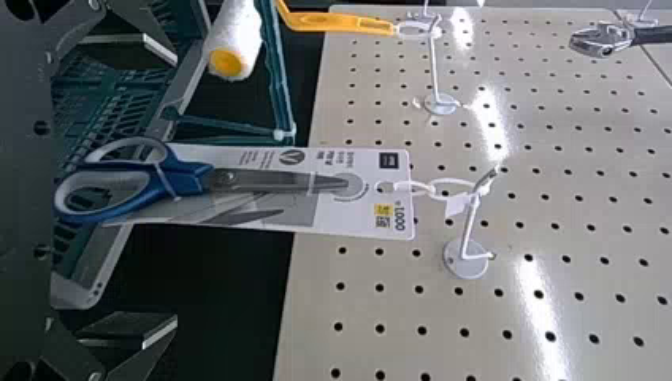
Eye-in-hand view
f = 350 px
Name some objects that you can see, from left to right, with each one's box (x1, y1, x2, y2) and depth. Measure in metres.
1. blue handled scissors: [54, 137, 349, 224], 0.197 m
2. white paint roller: [203, 0, 262, 81], 0.268 m
3. yellow handled tool: [276, 0, 395, 37], 0.294 m

